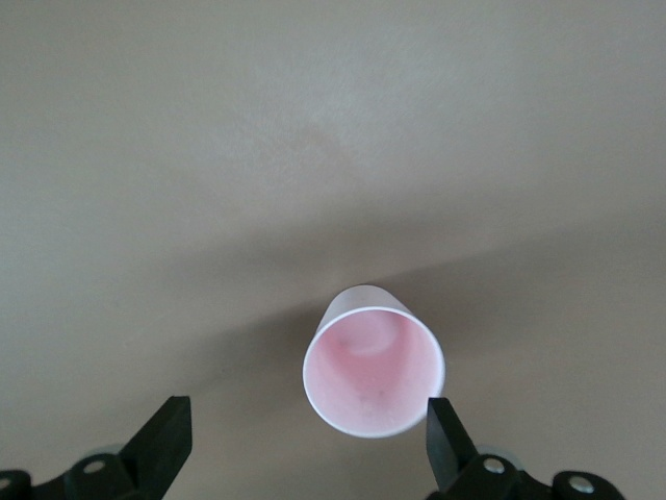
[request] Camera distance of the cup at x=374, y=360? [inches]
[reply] 11.2in
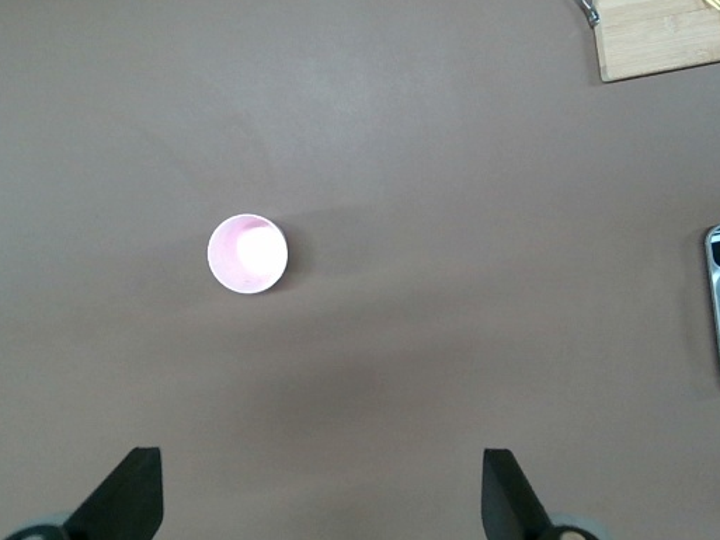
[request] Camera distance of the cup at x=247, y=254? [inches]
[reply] 23.4in
